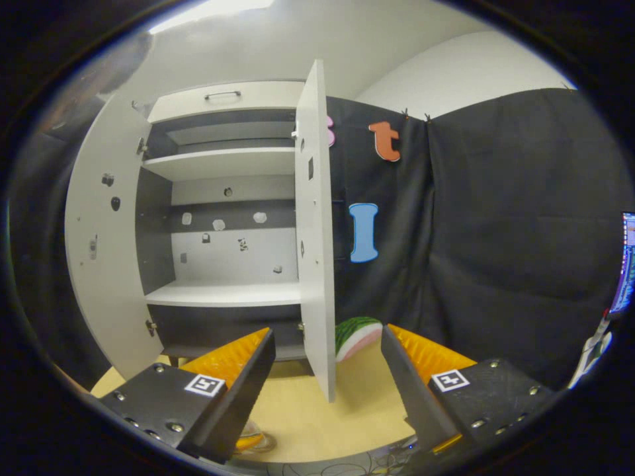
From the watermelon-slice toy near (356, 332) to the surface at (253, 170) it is 29.8 inches.
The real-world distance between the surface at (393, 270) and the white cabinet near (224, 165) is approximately 35.8 inches.
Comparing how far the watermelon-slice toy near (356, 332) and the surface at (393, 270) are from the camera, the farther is the surface at (393, 270).
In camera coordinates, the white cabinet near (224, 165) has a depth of 24.2 inches.
